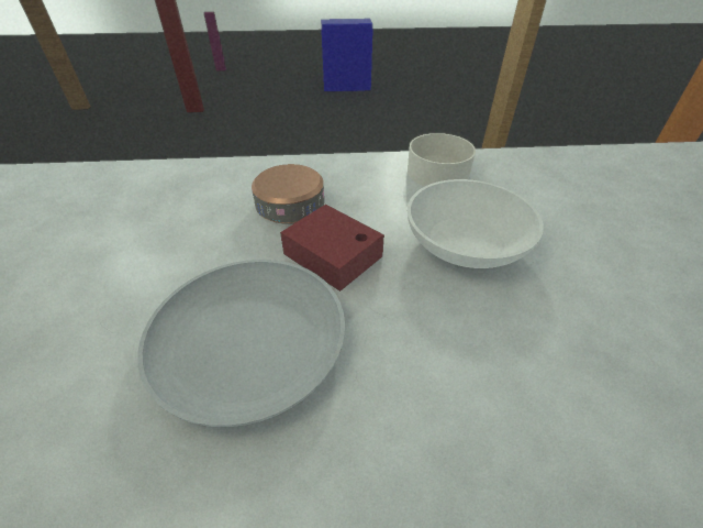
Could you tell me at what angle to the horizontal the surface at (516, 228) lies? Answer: approximately 46 deg
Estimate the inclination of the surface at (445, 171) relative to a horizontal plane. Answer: approximately 89 deg
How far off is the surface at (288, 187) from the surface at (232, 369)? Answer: approximately 0.22 m
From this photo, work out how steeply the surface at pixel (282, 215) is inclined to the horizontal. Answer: approximately 90 deg
